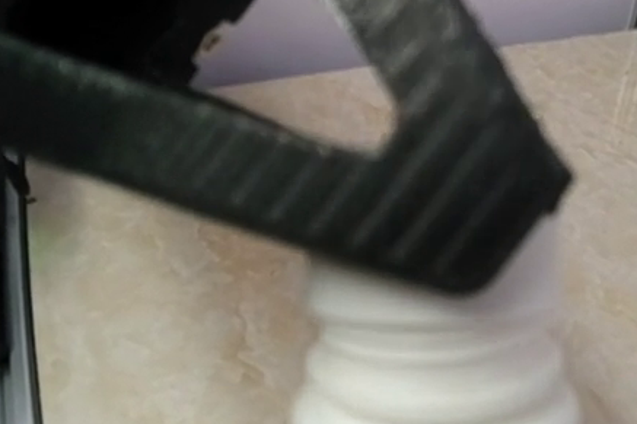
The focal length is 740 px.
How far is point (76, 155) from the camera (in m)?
0.061
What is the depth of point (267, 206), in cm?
6.2
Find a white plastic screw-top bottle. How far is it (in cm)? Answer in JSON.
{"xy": [429, 388], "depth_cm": 6.8}
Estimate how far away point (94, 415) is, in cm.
36.8
